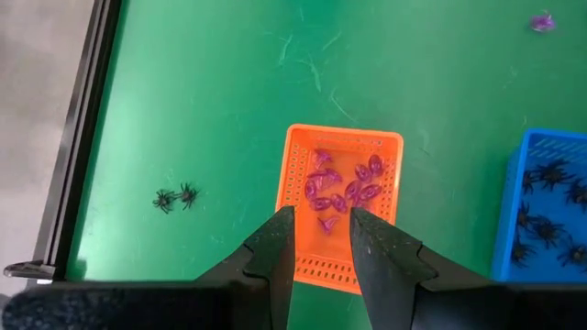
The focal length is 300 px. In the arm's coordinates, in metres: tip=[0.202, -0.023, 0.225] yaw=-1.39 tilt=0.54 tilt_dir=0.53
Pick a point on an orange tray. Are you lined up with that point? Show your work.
Orange tray: pixel (325, 269)
Going straight down, the gripper lands at: (348, 215)
Error right in the image ≈ -0.024 m
Error up in the image ≈ -0.056 m
Image right, in the arm's axes = (cos(yaw), sin(yaw)) = (cos(-1.39), sin(-1.39)) = (0.180, -0.984)
Image up, in the arm's axes = (-sin(yaw), cos(yaw)) = (0.984, 0.180)
Move = error right × image right + error up × image up = -0.024 × (0.180, -0.984) + (-0.056) × (0.984, 0.180) = (-0.059, 0.014) m
New position = tip + move = (0.202, -0.023) + (-0.059, 0.014) = (0.143, -0.009) m
Length of the move = √((-0.059)² + 0.014²) = 0.061 m
Lined up (within 0.02 m)? 0.061 ≥ 0.02, so no
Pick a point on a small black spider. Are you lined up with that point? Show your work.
Small black spider: pixel (547, 232)
Going straight down, the gripper lands at: (348, 215)
Error right in the image ≈ 0.190 m
Error up in the image ≈ -0.018 m
Image right, in the arm's axes = (cos(yaw), sin(yaw)) = (cos(-1.39), sin(-1.39)) = (0.180, -0.984)
Image up, in the arm's axes = (-sin(yaw), cos(yaw)) = (0.984, 0.180)
Move = error right × image right + error up × image up = 0.190 × (0.180, -0.984) + (-0.018) × (0.984, 0.180) = (0.016, -0.190) m
New position = tip + move = (0.202, -0.023) + (0.016, -0.190) = (0.218, -0.213) m
Length of the move = √(0.016² + (-0.190)²) = 0.191 m
Lined up (within 0.02 m)? 0.191 ≥ 0.02, so no
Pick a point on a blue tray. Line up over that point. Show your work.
Blue tray: pixel (548, 146)
Going straight down, the gripper lands at: (348, 215)
Error right in the image ≈ 0.183 m
Error up in the image ≈ 0.060 m
Image right, in the arm's axes = (cos(yaw), sin(yaw)) = (cos(-1.39), sin(-1.39)) = (0.180, -0.984)
Image up, in the arm's axes = (-sin(yaw), cos(yaw)) = (0.984, 0.180)
Move = error right × image right + error up × image up = 0.183 × (0.180, -0.984) + 0.060 × (0.984, 0.180) = (0.092, -0.169) m
New position = tip + move = (0.202, -0.023) + (0.092, -0.169) = (0.294, -0.192) m
Length of the move = √(0.092² + (-0.169)²) = 0.192 m
Lined up before the move (within 0.02 m)? 0.192 ≥ 0.02, so no
